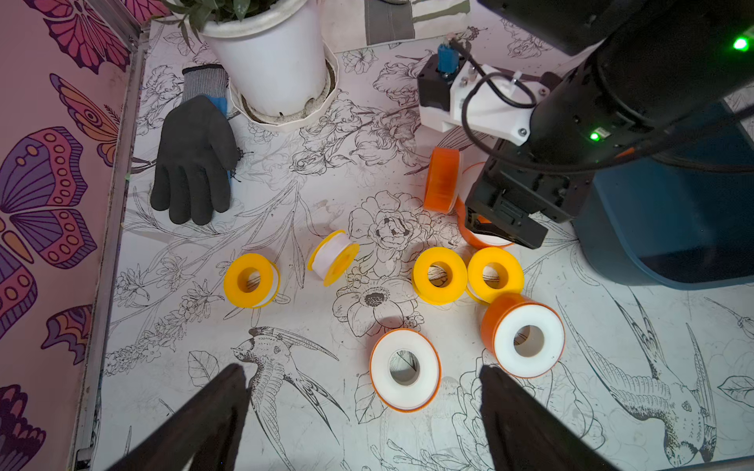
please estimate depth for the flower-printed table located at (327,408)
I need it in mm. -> 282 mm
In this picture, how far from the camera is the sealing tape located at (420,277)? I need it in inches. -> 11.5 in
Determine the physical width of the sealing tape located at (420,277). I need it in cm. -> 6.0 cm
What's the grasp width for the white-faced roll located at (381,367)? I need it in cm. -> 7.2 cm
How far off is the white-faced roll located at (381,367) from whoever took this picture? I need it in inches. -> 10.6 in
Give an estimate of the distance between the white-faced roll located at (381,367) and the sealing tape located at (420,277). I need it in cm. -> 9.7 cm
